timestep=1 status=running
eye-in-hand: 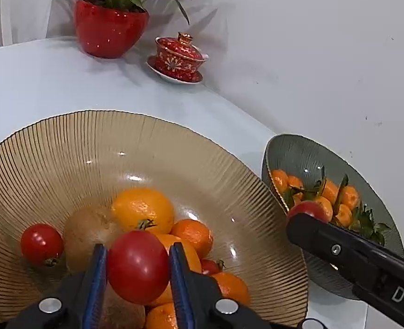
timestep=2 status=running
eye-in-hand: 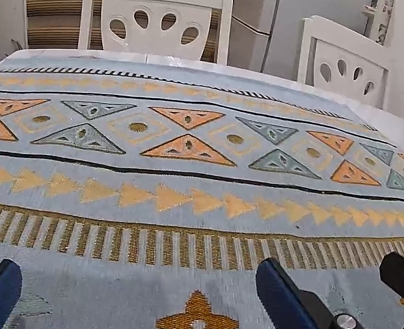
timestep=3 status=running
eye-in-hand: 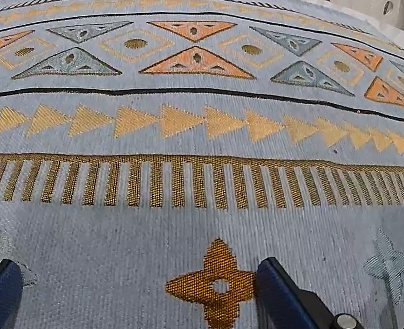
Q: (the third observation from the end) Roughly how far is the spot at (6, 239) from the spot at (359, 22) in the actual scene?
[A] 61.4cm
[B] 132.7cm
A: [A] 61.4cm
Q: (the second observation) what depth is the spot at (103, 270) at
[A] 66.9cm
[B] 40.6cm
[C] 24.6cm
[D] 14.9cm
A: [D] 14.9cm
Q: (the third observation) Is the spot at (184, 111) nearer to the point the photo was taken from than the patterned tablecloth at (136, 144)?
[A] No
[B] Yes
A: [A] No
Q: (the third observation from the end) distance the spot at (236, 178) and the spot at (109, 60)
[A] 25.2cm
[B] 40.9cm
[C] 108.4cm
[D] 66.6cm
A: [B] 40.9cm
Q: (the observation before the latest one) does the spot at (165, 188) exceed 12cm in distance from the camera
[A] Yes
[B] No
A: [A] Yes
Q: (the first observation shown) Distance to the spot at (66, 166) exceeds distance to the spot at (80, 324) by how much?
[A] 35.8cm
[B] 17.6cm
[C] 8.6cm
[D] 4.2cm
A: [B] 17.6cm
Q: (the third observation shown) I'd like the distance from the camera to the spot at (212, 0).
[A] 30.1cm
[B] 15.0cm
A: [A] 30.1cm
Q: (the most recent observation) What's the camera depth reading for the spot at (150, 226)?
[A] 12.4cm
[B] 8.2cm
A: [A] 12.4cm
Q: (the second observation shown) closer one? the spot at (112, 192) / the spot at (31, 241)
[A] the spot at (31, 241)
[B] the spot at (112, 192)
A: [A] the spot at (31, 241)
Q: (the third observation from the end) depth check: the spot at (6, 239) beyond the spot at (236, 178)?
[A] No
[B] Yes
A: [A] No
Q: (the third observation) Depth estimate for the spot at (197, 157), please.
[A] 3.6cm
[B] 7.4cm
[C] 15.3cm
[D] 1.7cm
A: [C] 15.3cm
